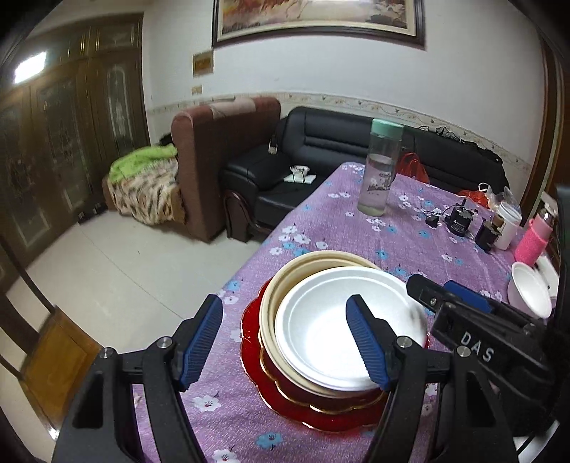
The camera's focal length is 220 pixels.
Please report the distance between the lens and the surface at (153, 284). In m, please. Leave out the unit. 1.232
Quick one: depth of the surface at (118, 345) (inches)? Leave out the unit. 34.1
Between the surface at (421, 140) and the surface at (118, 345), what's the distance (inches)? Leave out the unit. 91.1
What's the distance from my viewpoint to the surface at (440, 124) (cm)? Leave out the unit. 119.0
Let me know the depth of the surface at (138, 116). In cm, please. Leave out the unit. 215.9
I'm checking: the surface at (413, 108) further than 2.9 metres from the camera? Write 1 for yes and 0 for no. 0
